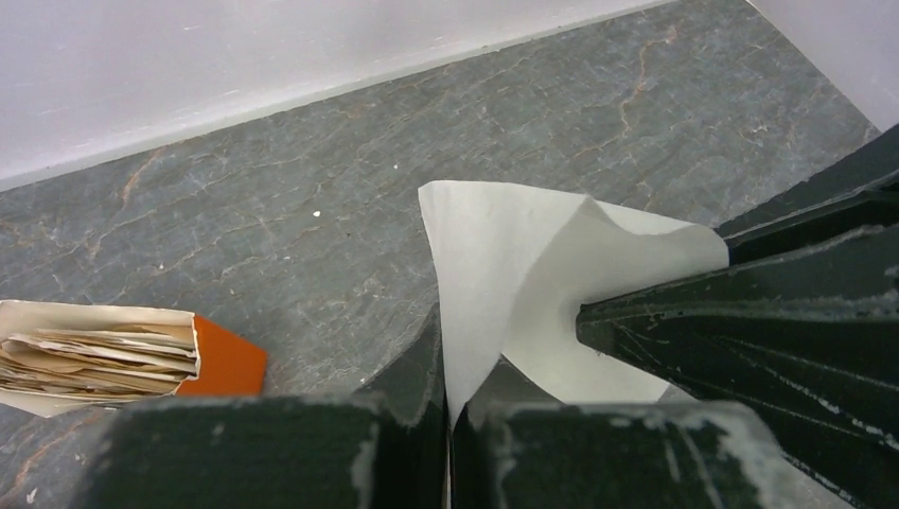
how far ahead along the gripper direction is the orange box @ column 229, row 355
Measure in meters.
0.078 m or so.

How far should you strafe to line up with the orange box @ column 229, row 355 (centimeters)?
Looks like 16.5 cm to the left.

